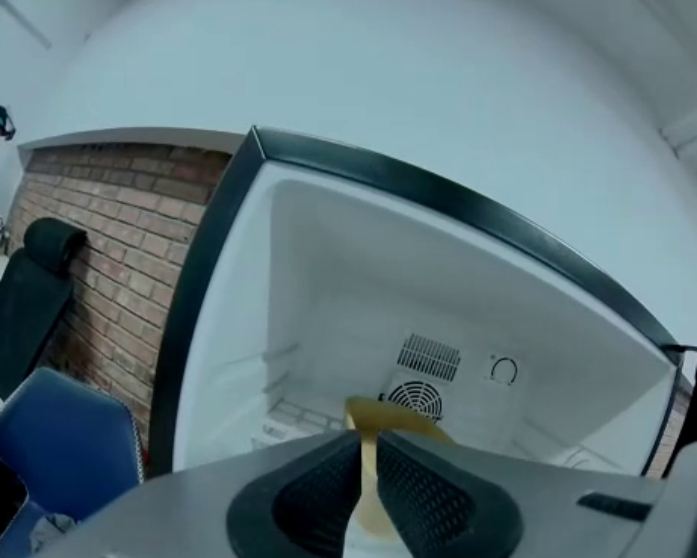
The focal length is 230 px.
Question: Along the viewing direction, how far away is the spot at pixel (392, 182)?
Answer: ~11.1 cm.

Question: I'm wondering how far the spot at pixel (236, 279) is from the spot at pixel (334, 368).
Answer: ~23.0 cm.

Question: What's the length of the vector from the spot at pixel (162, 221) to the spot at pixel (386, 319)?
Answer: ~72.3 cm.

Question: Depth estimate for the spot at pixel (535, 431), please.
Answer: ~22.1 cm.

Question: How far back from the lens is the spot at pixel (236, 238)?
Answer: ~11.4 cm.

